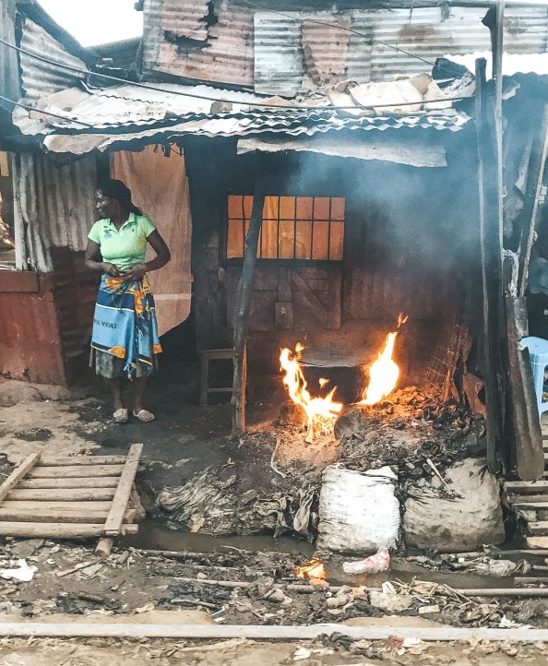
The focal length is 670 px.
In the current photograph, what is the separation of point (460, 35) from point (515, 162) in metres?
5.30

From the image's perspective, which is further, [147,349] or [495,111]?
[147,349]

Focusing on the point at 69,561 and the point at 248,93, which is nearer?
the point at 69,561

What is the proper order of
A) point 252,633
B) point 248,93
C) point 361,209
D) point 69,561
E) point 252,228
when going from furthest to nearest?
1. point 248,93
2. point 361,209
3. point 252,228
4. point 69,561
5. point 252,633

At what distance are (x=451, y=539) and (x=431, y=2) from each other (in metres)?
8.74

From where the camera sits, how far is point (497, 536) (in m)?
6.20

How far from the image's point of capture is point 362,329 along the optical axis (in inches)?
358

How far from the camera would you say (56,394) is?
8.60 metres

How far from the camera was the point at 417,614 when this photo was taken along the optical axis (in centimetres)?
485

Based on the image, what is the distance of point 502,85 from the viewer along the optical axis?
20.1ft

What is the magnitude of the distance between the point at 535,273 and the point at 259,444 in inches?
157

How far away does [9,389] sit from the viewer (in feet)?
28.1

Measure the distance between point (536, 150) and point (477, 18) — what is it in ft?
19.2

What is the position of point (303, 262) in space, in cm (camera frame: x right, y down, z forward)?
(40, -94, 890)

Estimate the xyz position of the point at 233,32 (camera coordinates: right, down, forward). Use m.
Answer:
(-0.66, -4.94, 10.80)

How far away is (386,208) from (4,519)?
569 cm

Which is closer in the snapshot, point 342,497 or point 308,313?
point 342,497

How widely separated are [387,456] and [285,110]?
388 centimetres

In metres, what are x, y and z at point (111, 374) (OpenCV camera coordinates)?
(-1.86, 0.47, 7.60)

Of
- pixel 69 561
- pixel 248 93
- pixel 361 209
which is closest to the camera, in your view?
pixel 69 561

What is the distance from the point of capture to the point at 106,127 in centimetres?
684

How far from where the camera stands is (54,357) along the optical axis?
338 inches

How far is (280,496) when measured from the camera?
21.3 ft
